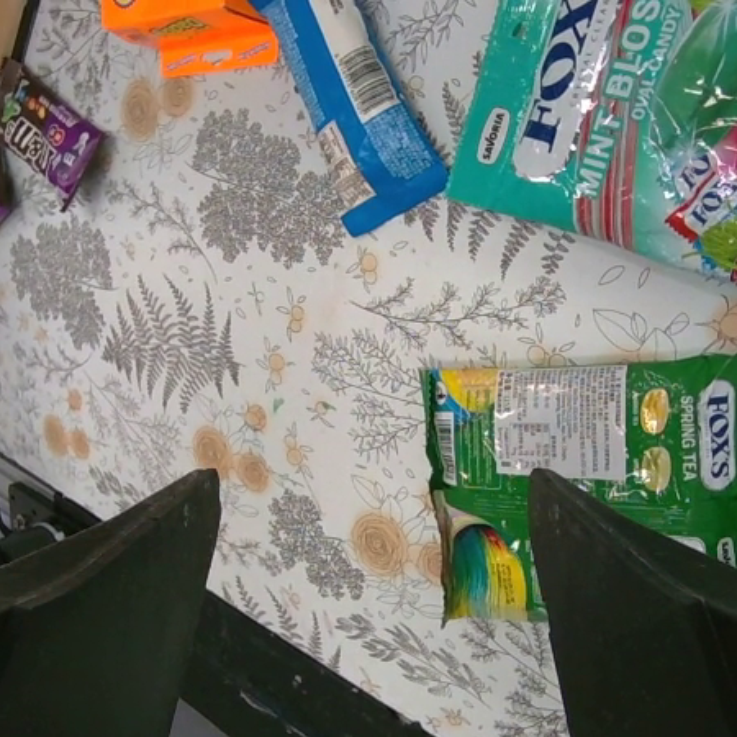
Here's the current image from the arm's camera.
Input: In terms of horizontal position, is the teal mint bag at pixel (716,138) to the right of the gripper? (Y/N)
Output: Y.
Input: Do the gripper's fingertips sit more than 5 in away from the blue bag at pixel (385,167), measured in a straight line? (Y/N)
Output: Y.
